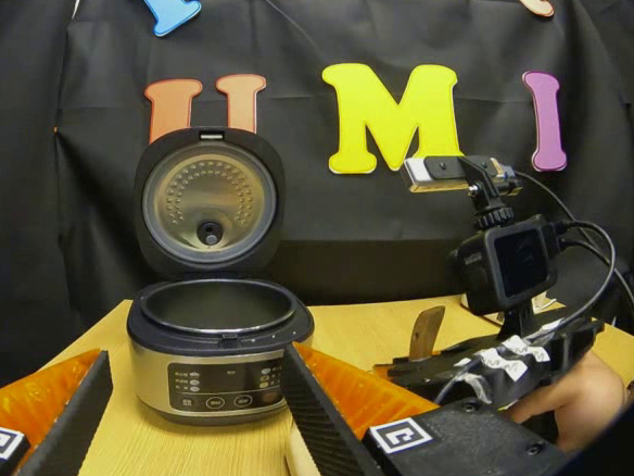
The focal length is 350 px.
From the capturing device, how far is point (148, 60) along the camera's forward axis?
747 millimetres

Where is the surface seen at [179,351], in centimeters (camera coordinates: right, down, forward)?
(-12.0, 12.4, 28.8)

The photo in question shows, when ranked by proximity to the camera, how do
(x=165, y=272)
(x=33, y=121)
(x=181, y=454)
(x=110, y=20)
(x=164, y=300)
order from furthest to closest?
1. (x=110, y=20)
2. (x=33, y=121)
3. (x=165, y=272)
4. (x=164, y=300)
5. (x=181, y=454)

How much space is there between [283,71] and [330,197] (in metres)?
0.37

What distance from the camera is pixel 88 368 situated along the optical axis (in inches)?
4.31

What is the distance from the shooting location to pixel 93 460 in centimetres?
22.5

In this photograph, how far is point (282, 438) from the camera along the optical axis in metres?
0.33

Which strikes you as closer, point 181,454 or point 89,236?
point 181,454

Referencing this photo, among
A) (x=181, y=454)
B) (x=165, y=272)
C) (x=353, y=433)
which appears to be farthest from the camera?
(x=165, y=272)

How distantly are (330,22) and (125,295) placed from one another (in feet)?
3.27

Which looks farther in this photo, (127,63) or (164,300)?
(127,63)

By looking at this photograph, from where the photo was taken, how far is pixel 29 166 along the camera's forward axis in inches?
25.21

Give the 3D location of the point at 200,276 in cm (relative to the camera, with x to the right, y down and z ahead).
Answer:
(-16.9, 6.7, 48.4)

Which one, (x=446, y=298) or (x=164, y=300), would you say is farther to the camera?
(x=446, y=298)

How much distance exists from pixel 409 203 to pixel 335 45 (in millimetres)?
465

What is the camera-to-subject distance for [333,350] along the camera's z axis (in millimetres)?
603

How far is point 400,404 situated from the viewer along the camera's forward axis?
10.6 cm

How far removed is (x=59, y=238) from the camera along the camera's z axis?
743 millimetres

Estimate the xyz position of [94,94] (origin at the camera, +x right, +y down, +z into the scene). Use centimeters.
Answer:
(-57.7, -45.0, 71.1)

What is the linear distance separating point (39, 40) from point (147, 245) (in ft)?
2.75

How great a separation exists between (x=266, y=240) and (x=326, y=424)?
1.408 ft

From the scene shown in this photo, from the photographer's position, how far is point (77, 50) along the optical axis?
68.7 centimetres

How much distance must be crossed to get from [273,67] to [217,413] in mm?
814
